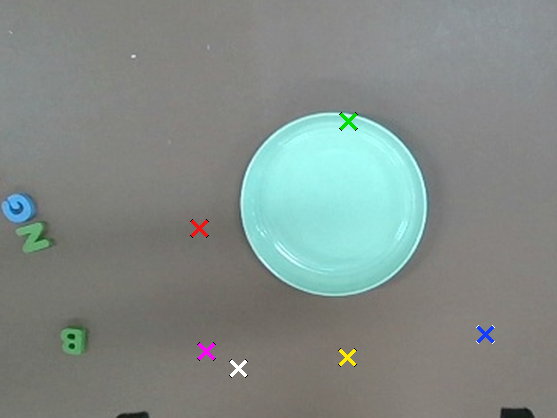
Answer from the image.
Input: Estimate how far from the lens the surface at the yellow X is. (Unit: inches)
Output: 26.8 inches
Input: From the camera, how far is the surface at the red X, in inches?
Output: 26.8 inches
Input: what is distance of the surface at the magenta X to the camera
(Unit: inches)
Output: 27.8 inches
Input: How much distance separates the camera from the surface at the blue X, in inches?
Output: 25.6 inches
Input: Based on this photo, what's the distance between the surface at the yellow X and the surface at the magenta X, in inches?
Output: 6.4 inches
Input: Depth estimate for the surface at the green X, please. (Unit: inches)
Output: 24.3 inches
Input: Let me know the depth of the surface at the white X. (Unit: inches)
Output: 27.7 inches
